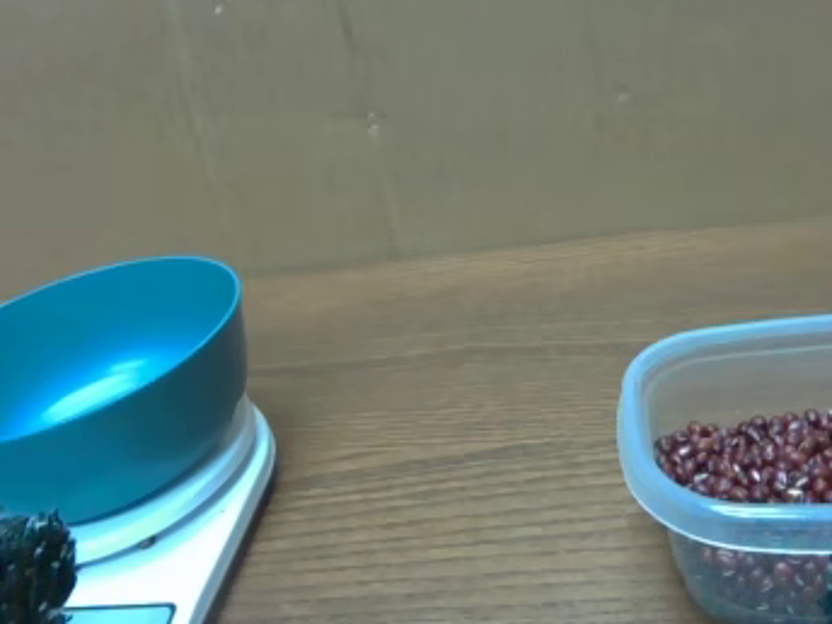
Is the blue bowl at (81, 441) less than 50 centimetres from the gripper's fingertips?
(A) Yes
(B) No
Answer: A
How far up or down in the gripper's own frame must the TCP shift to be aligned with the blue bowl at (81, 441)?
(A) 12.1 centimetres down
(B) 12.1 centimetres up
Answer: A
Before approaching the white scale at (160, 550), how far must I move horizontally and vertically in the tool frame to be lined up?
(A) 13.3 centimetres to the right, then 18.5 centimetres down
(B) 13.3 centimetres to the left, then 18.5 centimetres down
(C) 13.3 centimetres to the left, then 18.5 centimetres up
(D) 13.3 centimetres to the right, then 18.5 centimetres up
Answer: B
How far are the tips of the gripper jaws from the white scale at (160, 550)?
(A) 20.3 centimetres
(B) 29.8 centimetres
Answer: B
